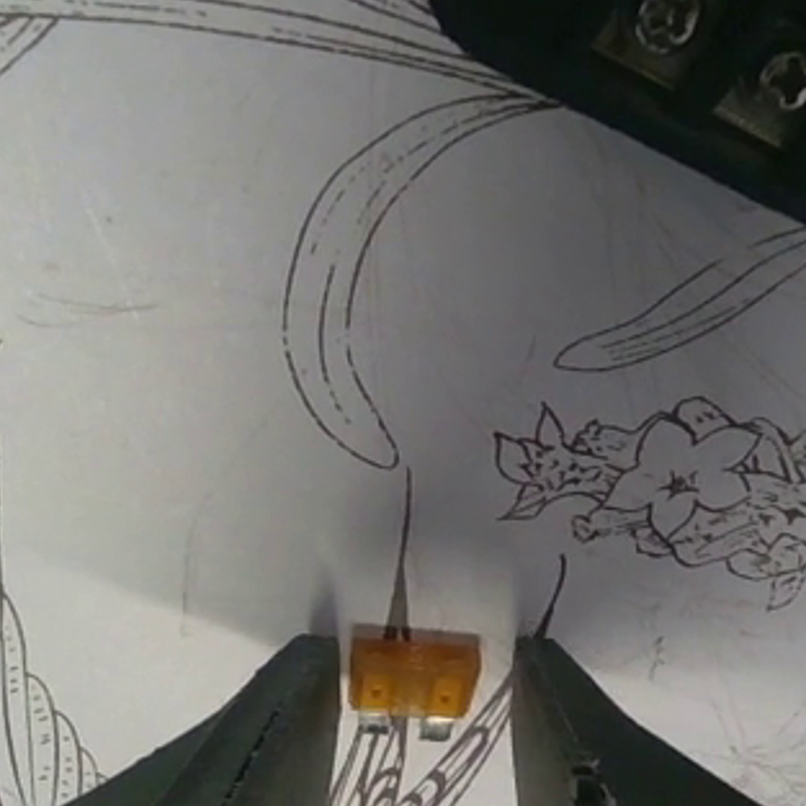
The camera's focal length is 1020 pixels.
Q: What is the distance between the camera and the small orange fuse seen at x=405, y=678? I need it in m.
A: In this image, the depth of the small orange fuse seen at x=405, y=678 is roughly 0.150 metres.
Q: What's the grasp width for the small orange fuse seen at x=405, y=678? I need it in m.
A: To grasp the small orange fuse seen at x=405, y=678, the gripper must open about 0.013 metres.
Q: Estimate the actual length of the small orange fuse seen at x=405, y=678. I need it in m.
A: Measured along its longest side, the small orange fuse seen at x=405, y=678 is about 0.019 metres.
